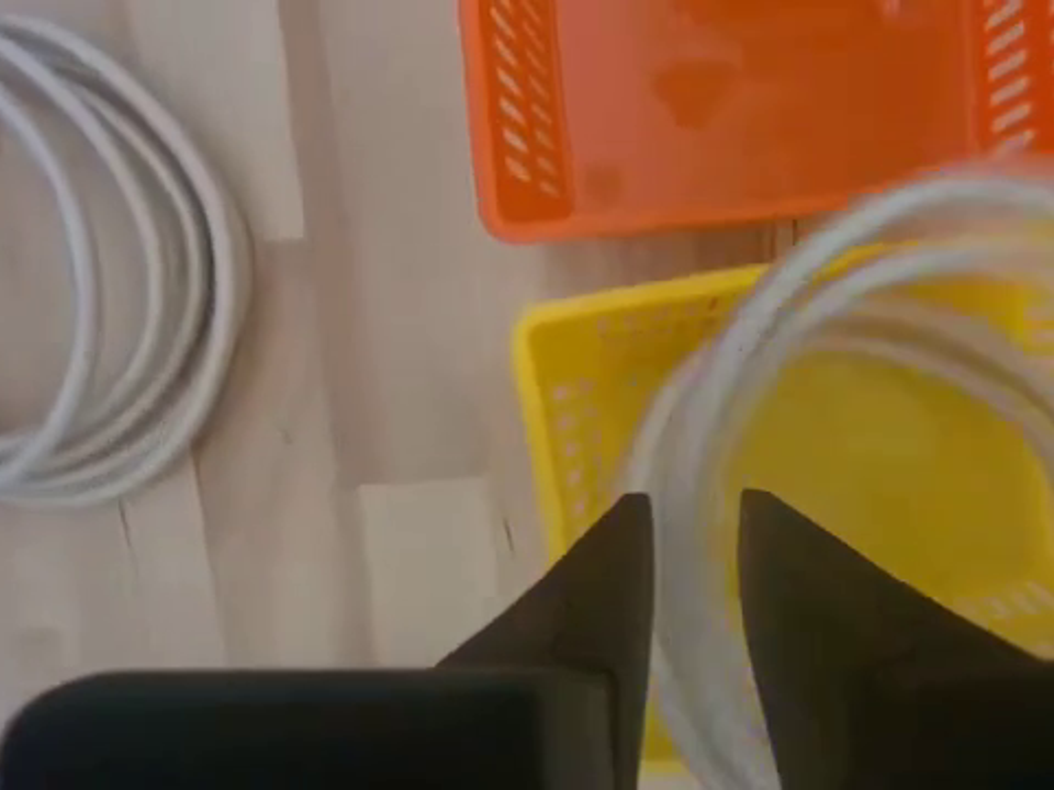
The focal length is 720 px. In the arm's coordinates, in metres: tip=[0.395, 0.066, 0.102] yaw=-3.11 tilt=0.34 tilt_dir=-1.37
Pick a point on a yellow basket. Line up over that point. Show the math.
Yellow basket: pixel (593, 418)
Going straight down, the gripper lands at: (698, 514)
Offset right in the image ~ -0.027 m
Offset up in the image ~ 0.012 m
Image right, in the arm's axes = (cos(yaw), sin(yaw)) = (cos(-3.11), sin(-3.11)) = (-1.000, -0.032)
Image up, in the arm's axes = (-sin(yaw), cos(yaw)) = (0.032, -1.000)
Move = offset right * image right + offset up * image up = -0.027 * (-1.000, -0.032) + 0.012 * (0.032, -1.000) = (0.027, -0.011) m
New position = tip + move = (0.395, 0.066) + (0.027, -0.011) = (0.422, 0.055) m
Distance to move = sqrt(0.027**2 + (-0.011)**2) = 0.029 m
Already lined up (within 0.02 m)? 0.029 >= 0.02, so no
